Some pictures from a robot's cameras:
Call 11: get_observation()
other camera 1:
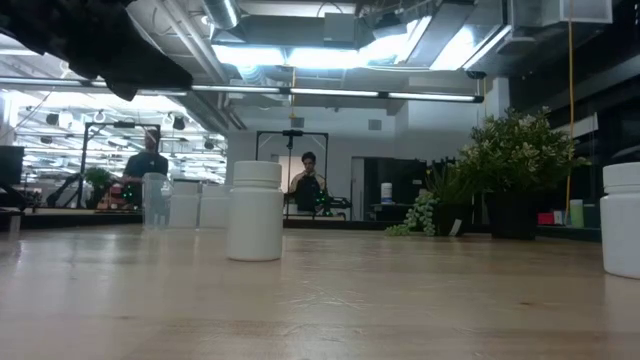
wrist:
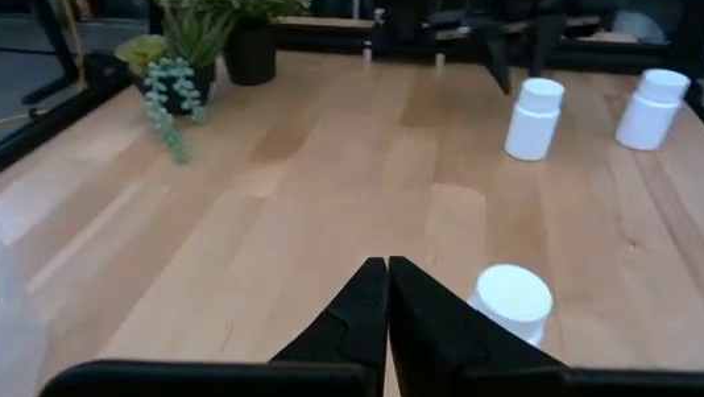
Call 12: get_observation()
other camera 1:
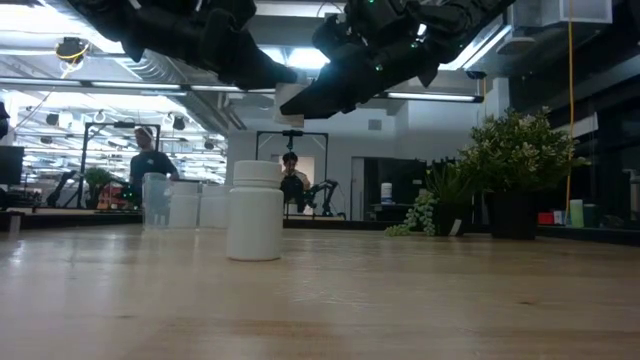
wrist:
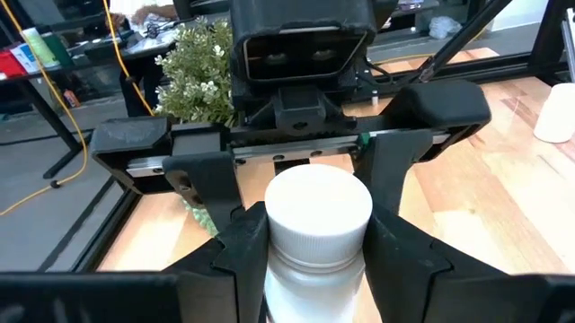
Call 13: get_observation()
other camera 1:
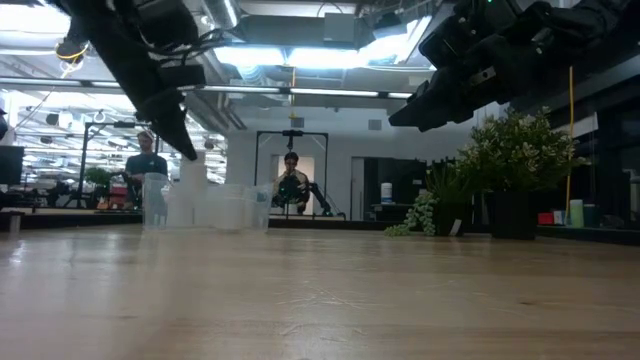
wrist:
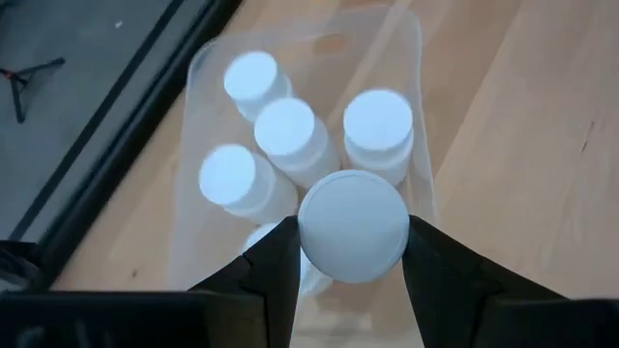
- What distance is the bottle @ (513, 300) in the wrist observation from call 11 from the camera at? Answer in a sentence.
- The photo places the bottle @ (513, 300) in the wrist observation from call 11 at a depth of 8.4 inches.
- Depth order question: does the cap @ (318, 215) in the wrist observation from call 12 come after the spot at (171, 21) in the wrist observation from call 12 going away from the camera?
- No.
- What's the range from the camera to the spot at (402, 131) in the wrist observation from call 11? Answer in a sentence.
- The estimated depth of the spot at (402, 131) in the wrist observation from call 11 from the camera is 18.9 inches.
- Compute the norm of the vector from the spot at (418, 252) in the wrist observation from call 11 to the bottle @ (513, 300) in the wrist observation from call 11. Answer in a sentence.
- The distance of the spot at (418, 252) in the wrist observation from call 11 from the bottle @ (513, 300) in the wrist observation from call 11 is about 4.8 inches.
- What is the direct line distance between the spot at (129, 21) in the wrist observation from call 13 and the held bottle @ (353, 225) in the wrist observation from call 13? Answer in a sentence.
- The distance separating the spot at (129, 21) in the wrist observation from call 13 and the held bottle @ (353, 225) in the wrist observation from call 13 is roughly 80.0 inches.
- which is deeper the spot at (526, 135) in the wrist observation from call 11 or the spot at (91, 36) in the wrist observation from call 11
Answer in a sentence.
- Of the pair the spot at (526, 135) in the wrist observation from call 11 and the spot at (91, 36) in the wrist observation from call 11, the one farther out is the spot at (91, 36) in the wrist observation from call 11.
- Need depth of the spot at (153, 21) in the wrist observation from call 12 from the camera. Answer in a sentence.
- The photo places the spot at (153, 21) in the wrist observation from call 12 at a depth of 85.5 inches.
